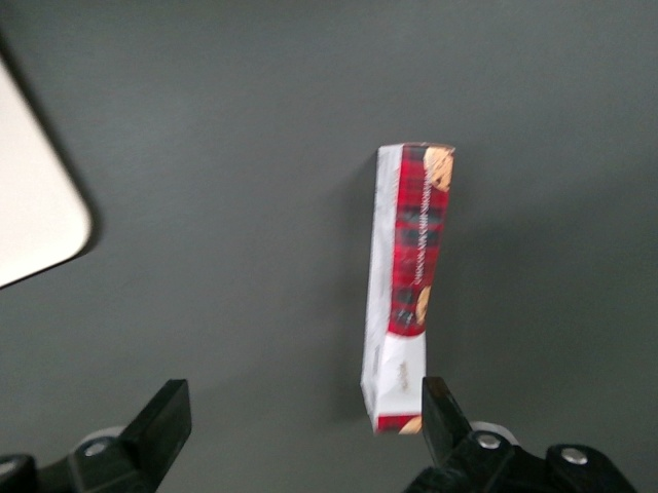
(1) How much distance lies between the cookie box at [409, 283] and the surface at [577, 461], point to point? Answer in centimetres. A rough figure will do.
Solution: 21 cm
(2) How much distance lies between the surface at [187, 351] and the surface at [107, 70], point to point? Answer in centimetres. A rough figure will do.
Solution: 25 cm
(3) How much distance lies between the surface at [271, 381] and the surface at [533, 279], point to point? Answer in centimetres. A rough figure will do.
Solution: 28 cm
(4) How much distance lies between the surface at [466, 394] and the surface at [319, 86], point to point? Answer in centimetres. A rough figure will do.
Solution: 34 cm
